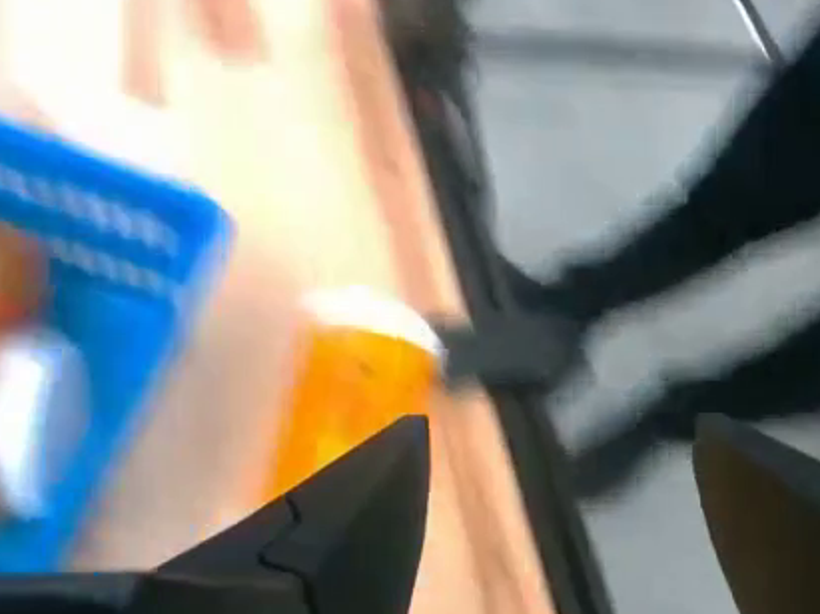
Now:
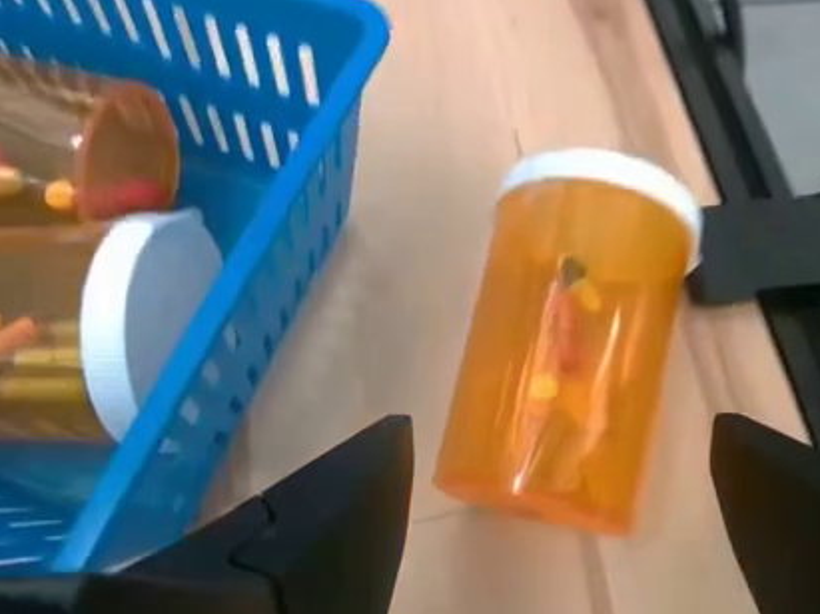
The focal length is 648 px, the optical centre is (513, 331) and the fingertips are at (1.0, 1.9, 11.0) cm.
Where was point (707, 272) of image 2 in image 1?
[453, 369]
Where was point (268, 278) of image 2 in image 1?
[137, 393]
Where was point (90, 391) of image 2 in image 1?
out of view
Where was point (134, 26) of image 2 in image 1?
[26, 191]
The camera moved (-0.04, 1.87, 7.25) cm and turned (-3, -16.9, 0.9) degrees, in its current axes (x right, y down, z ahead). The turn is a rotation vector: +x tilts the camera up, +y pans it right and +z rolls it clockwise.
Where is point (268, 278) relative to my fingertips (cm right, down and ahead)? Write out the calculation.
Match in image 1: (137, 393)
Lens distortion: small
With the camera's turn undone = (137, 393) rotated by (3, 16.9, -0.9) degrees = (362, 358)
Parallax in x = 362 - 268 = 94 px
Pixels from centre = 362 - 513 = -151 px
Depth = (focal length * move right - pixels from centre * move ahead) / parallax = (648 * (-0.04) - (-151) * 7.25) / 94 = (-25.92 - (-1094.75)) / 94 = 1068.83 / 94 = 11.4 cm
Right of the camera = (x - centre x) * depth / focal length = (268 - 513) * 11.4 / 648 = -4.3 cm
Down from the camera = (y - centre y) * depth / focal length = (278 - 331) * 11.4 / 648 = -0.9 cm
From the fingertips = (right, down, depth) - fingertips = (-4.3, -0.9, 11.4) - (1.0, 1.9, 11.0) = (-5.3, -2.8, 0.4) cm
Between the fingers? no
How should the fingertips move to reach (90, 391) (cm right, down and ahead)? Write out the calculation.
Match in image 1: out of view, so can't triangulate
Estimated depth: about 11.0 cm
Right of the camera = (x - centre x) * depth / focal length = (90 - 513) * 11.0 / 648 = -7.2 cm
Down from the camera = (y - centre y) * depth / focal length = (391 - 331) * 11.0 / 648 = 1.0 cm
From the fingertips = (right, down, depth) - fingertips = (-7.2, 1.0, 11.0) - (1.0, 1.9, 11.0) = (-8.2, -0.9, 0.0) cm
Between the fingers? no
